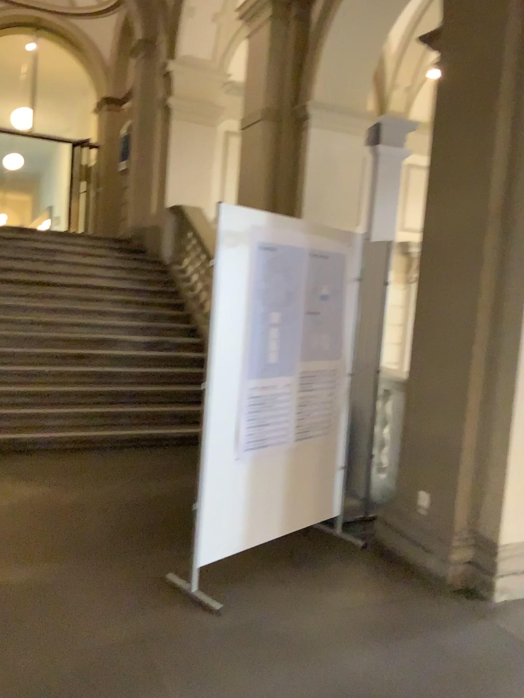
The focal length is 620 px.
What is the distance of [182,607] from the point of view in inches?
117

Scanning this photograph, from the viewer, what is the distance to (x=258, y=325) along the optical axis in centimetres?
326

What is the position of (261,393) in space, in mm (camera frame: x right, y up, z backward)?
(-3, -237, -3328)

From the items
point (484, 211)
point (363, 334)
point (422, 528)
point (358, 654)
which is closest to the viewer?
point (358, 654)

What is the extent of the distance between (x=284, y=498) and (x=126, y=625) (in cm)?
117

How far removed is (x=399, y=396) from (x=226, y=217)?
80.2 inches

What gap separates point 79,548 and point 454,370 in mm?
2337

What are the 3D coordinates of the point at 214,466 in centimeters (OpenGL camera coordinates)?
(-24, -59, -315)

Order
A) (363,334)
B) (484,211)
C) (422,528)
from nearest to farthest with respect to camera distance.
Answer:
1. (484,211)
2. (422,528)
3. (363,334)

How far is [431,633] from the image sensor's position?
2.92m

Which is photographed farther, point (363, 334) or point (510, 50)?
point (363, 334)

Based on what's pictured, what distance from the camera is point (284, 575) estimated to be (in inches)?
134

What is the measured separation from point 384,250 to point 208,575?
92.8 inches

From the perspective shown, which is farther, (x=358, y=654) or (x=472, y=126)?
(x=472, y=126)

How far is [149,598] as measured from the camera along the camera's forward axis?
9.98 ft

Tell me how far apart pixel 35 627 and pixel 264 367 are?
1.61m

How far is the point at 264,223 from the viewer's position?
3.23m

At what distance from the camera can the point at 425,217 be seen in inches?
147

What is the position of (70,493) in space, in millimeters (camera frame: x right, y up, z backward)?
(-1340, -1011, -4390)

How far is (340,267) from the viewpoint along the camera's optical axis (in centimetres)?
373

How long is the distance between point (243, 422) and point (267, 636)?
1.01m

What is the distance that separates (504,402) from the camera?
3.33 meters

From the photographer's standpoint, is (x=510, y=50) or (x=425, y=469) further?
(x=425, y=469)
